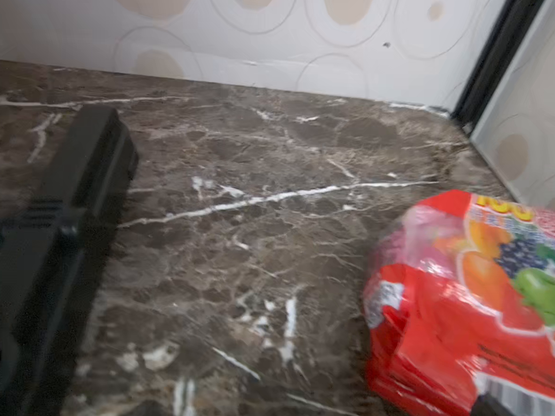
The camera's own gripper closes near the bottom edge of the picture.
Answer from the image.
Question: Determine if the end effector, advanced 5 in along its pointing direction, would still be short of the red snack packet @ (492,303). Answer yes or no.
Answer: No

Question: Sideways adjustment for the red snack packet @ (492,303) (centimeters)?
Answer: Right: 9.1 cm

